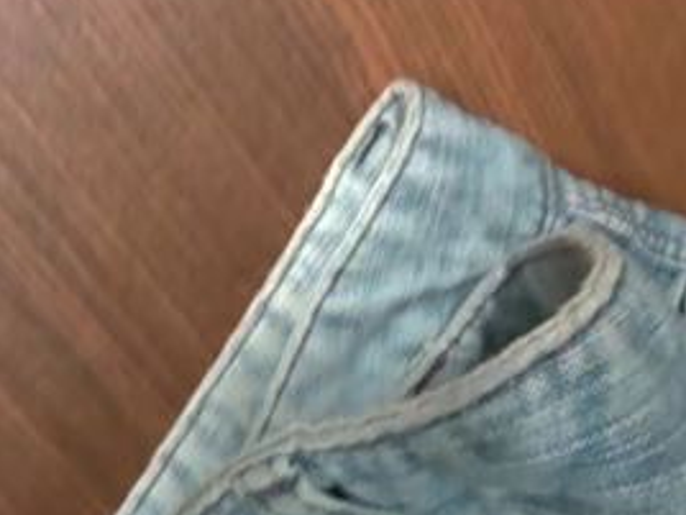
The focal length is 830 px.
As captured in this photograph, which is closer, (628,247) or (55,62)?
(55,62)

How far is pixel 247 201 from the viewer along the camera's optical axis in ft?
0.581

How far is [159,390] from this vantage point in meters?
0.173

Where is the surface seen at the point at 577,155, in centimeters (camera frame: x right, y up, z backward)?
(5.7, 2.5, -20.2)

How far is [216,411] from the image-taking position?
0.174m

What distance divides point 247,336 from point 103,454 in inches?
1.47

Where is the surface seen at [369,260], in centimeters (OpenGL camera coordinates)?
(0.6, -0.1, -18.1)

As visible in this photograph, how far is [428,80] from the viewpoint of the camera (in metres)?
0.188

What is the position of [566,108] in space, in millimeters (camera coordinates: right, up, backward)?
(54, 36, -200)

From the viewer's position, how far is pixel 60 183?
0.542ft

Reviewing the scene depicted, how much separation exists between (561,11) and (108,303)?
125 millimetres

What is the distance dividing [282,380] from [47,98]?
0.074 meters

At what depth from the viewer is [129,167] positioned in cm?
16.9

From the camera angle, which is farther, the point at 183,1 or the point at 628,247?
the point at 628,247

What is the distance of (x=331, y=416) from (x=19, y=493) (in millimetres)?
64

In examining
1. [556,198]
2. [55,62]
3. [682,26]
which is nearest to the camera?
[55,62]

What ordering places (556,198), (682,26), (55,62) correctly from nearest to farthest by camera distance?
1. (55,62)
2. (556,198)
3. (682,26)

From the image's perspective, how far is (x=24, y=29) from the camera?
0.162 metres

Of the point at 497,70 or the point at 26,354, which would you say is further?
the point at 497,70

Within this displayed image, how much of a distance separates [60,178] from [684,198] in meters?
0.152

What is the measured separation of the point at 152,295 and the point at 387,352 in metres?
0.052

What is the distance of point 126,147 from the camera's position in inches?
6.64

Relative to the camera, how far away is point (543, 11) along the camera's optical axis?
19.7cm
